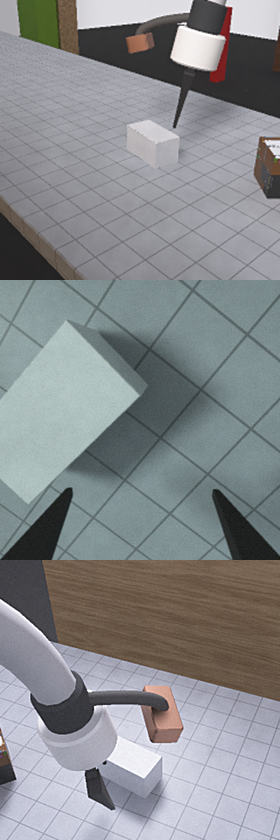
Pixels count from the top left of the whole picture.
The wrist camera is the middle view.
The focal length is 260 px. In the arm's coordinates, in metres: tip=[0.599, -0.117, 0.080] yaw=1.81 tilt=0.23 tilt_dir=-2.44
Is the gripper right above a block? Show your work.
Block: at (55, 410)
Where the gripper would land: (149, 457)
Gap right in the image ≈ -0.038 m
Gap up in the image ≈ 0.036 m
Image right, in the arm's axes = (cos(yaw), sin(yaw)) = (cos(1.81), sin(1.81)) = (-0.237, 0.972)
Image up, in the arm's axes = (-sin(yaw), cos(yaw)) = (-0.972, -0.237)
Move = gap right × image right + gap up × image up = -0.038 × (-0.237, 0.972) + 0.036 × (-0.972, -0.237) = (-0.026, -0.045) m
Target = tip + move = (0.599, -0.117) + (-0.026, -0.045) = (0.573, -0.162) m
Length of the move = √((-0.026)² + (-0.045)²) = 0.052 m
Lined up (within 0.02 m)? 0.052 ≥ 0.02, so no
